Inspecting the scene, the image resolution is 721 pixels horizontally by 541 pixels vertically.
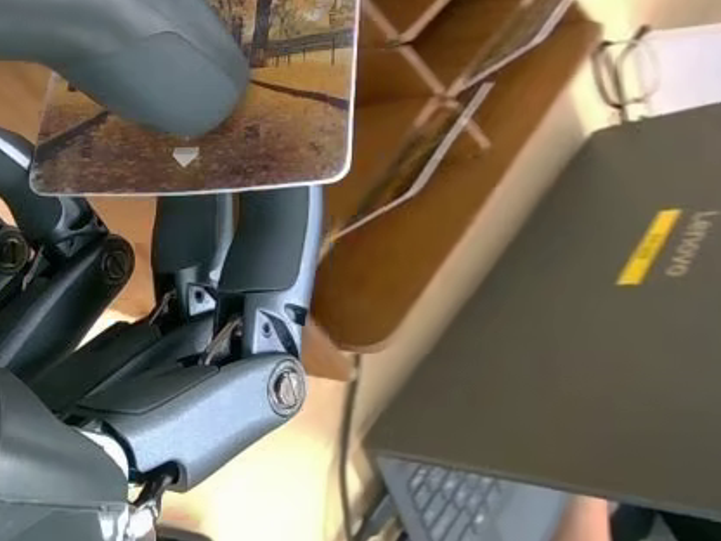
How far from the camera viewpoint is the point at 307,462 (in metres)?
0.43

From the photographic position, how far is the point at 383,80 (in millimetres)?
282

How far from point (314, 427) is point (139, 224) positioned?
22.8cm

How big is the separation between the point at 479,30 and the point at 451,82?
0.143ft

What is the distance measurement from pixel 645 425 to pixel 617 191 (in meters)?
0.23

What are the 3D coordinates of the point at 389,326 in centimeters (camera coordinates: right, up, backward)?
(0.8, -1.7, -23.3)

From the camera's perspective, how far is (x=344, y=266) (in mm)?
268

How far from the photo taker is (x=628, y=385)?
0.39 meters

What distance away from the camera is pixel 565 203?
56.9cm

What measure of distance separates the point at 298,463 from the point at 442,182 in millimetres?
210

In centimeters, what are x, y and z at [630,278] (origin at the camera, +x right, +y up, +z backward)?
(15.1, -0.3, -46.0)

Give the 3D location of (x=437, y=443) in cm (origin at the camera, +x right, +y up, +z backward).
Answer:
(3.9, -9.2, -42.2)

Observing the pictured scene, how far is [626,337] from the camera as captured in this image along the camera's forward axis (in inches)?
16.53

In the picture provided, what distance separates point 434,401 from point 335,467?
0.227ft

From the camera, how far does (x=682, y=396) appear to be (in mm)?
369

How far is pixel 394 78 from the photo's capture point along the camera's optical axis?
0.916ft

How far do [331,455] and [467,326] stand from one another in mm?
124

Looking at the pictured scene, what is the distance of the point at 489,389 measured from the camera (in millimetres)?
439
